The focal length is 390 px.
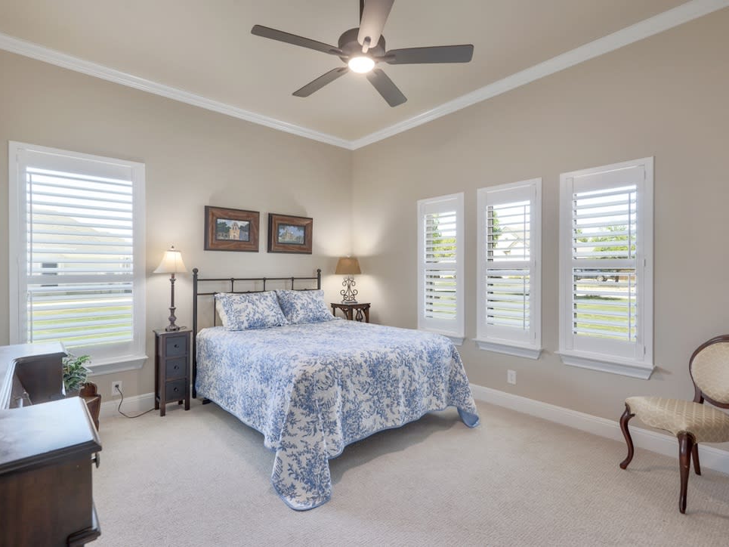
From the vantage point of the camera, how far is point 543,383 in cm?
345

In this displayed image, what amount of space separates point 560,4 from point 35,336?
453 cm

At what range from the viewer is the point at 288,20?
2.73m

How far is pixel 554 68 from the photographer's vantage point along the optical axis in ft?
10.9

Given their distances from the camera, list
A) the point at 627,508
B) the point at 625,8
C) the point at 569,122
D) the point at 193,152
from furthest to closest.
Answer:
the point at 193,152 → the point at 569,122 → the point at 625,8 → the point at 627,508

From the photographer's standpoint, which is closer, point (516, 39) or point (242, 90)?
point (516, 39)

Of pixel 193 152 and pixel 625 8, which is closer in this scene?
pixel 625 8

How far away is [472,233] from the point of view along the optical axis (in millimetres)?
3927

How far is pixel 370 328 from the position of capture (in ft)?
12.4

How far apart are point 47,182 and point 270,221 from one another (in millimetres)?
2015

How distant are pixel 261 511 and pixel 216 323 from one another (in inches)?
91.7

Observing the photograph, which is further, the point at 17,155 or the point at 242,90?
the point at 242,90

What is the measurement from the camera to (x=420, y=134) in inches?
175

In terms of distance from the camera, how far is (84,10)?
2.62 metres

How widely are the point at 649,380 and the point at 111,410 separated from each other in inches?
171

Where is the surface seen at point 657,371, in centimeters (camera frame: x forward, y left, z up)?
(283, -209, -70)

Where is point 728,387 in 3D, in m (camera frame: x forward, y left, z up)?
(2.32, -2.13, -0.67)

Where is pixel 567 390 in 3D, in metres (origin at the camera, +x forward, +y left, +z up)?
(3.30, -1.70, -0.98)

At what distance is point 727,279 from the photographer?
2.54 m

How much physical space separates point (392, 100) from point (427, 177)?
1.47m

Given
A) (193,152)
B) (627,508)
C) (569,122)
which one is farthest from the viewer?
(193,152)

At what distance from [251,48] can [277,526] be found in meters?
3.27

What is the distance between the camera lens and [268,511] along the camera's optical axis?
6.99 ft
